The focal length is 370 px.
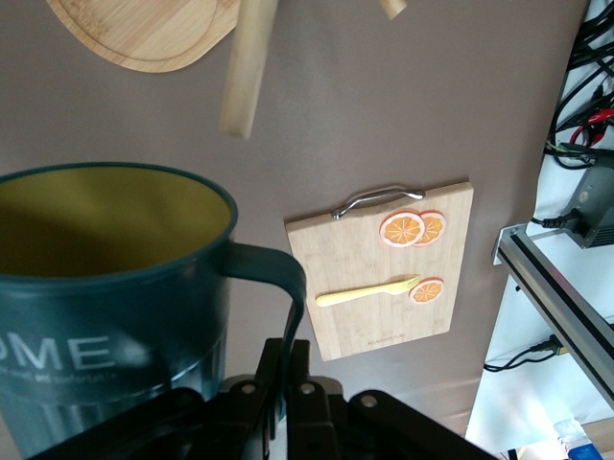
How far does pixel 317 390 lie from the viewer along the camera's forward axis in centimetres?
11.9

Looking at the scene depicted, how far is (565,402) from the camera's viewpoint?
3.667ft

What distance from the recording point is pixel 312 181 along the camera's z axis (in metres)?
0.431

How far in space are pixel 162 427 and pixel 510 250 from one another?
536 millimetres

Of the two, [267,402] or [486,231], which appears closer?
[267,402]

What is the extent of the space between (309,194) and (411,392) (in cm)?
64.8

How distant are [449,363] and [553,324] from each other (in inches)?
15.07

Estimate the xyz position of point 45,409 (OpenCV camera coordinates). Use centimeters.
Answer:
(-7.1, 4.7, 9.9)

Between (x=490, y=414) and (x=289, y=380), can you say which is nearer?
(x=289, y=380)

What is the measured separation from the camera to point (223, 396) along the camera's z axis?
0.392ft

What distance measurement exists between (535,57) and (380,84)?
163 millimetres

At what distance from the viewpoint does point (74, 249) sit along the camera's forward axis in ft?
0.474

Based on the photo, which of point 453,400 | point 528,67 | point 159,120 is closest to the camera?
point 159,120

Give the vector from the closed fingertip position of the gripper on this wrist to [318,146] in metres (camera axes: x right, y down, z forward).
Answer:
(0.019, -0.157, 0.238)

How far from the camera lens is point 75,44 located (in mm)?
302

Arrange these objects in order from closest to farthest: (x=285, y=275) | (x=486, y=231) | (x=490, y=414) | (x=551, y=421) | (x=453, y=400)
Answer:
1. (x=285, y=275)
2. (x=486, y=231)
3. (x=453, y=400)
4. (x=490, y=414)
5. (x=551, y=421)

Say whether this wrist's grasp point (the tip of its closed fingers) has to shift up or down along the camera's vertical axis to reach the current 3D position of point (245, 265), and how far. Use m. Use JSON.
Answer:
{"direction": "up", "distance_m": 0.052}

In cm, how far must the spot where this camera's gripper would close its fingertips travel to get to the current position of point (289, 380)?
3.7

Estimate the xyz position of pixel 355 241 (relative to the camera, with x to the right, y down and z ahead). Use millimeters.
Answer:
(59, 9, 483)

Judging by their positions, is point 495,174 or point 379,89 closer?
point 379,89

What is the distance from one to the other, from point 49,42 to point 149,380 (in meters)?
0.322

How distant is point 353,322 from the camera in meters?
0.607

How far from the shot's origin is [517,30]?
0.354 m

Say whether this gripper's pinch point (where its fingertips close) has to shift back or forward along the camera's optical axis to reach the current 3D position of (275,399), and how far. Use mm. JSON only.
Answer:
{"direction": "back", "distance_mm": 28}

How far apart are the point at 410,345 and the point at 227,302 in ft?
2.180

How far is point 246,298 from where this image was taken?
547 millimetres

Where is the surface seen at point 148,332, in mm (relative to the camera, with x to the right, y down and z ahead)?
(-42, 25, 96)
